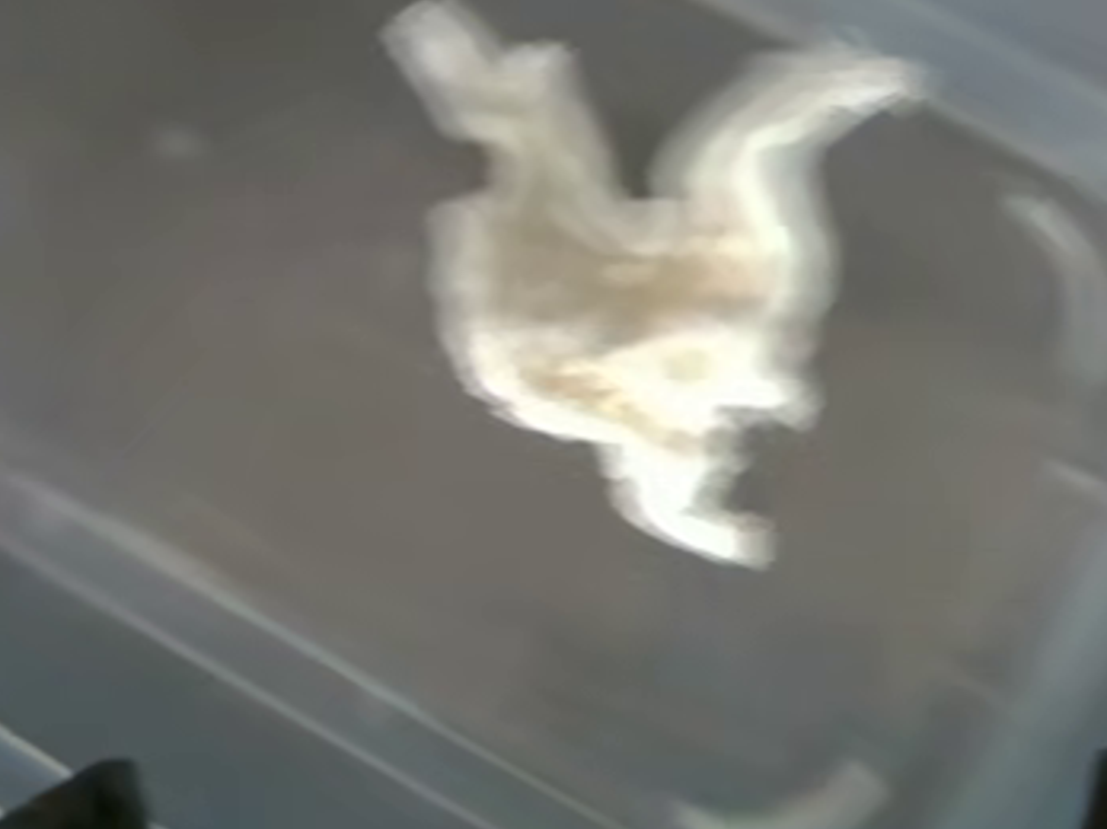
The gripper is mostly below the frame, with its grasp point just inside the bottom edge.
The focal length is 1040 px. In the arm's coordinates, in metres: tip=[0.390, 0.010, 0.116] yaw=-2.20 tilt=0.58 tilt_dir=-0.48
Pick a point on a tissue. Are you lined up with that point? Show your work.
Tissue: pixel (620, 317)
Going straight down, the gripper lands at: (671, 676)
Error right in the image: about -0.011 m
Error up in the image: about 0.074 m
Image right, in the arm's axes = (cos(yaw), sin(yaw)) = (cos(-2.20), sin(-2.20)) = (-0.589, -0.808)
Image up, in the arm's axes = (-sin(yaw), cos(yaw)) = (0.808, -0.589)
Move = error right * image right + error up * image up = -0.011 * (-0.589, -0.808) + 0.074 * (0.808, -0.589) = (0.066, -0.035) m
New position = tip + move = (0.390, 0.010) + (0.066, -0.035) = (0.456, -0.025) m
Length of the move = sqrt(0.066^2 + (-0.035)^2) = 0.075 m
Lined up (within 0.02 m)? 0.075 >= 0.02, so no
